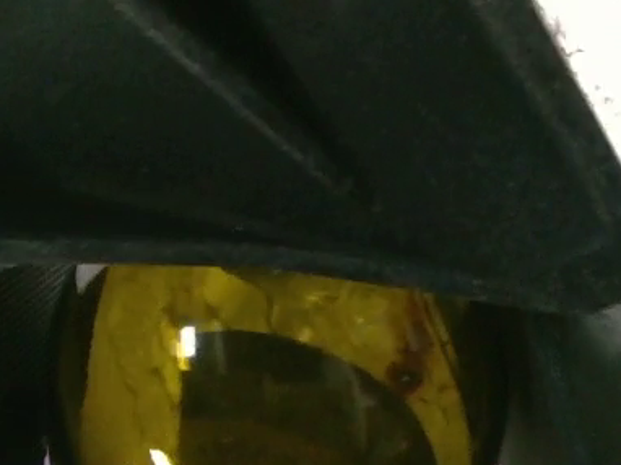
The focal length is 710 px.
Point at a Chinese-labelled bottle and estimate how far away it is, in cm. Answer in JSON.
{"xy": [273, 392], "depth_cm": 9.3}
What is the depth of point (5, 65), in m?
0.065
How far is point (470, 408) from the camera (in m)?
0.102
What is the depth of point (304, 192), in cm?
7.2
